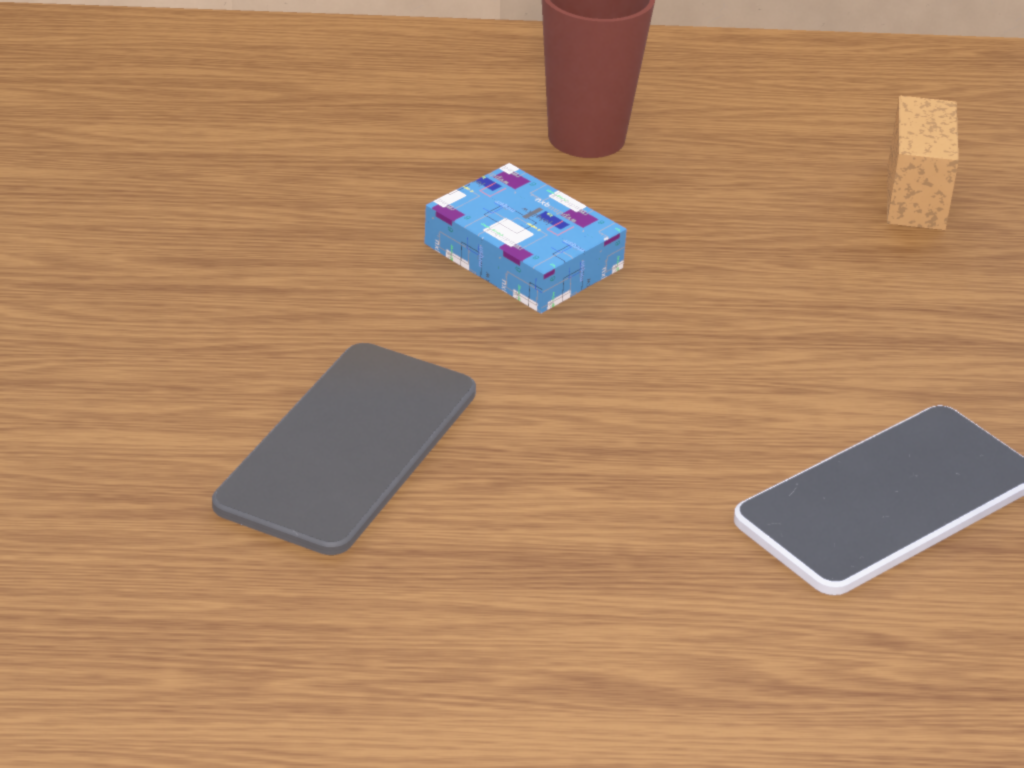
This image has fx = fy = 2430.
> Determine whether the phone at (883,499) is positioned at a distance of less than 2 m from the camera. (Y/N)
Y
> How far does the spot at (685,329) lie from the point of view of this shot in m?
The camera is 1.32 m from the spot at (685,329).
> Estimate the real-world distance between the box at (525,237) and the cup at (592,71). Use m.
My estimate is 0.13 m.
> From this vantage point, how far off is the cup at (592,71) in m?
Its depth is about 1.41 m.
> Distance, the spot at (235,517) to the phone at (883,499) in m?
Estimated: 0.32 m.
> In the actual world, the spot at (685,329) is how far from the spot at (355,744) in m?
Estimated: 0.36 m.
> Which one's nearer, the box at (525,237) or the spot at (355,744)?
It looks like the spot at (355,744) is nearer.
